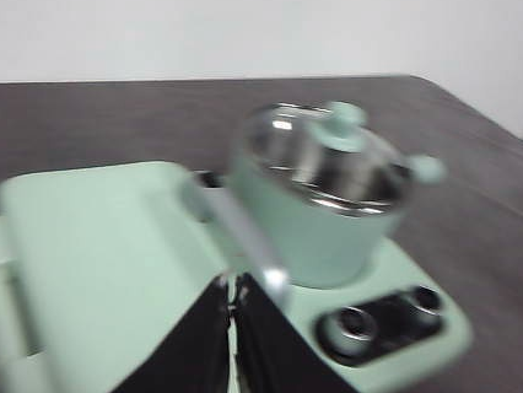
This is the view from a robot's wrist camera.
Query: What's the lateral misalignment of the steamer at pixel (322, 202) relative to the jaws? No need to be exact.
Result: 7 centimeters to the right.
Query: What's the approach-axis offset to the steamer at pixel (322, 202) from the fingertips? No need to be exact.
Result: 28 centimeters.
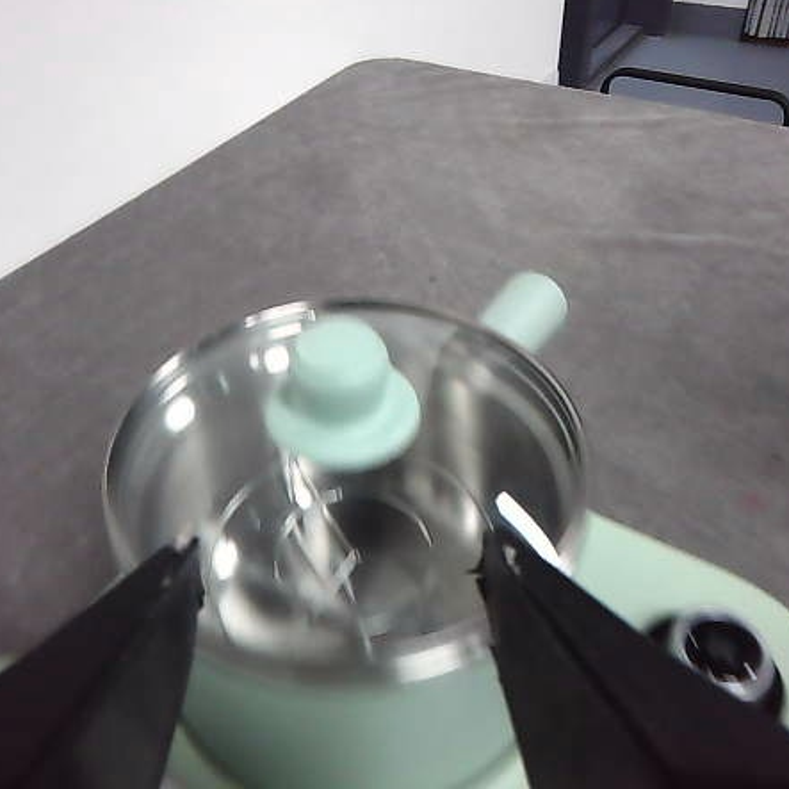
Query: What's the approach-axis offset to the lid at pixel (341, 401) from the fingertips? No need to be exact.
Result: 12 centimeters.
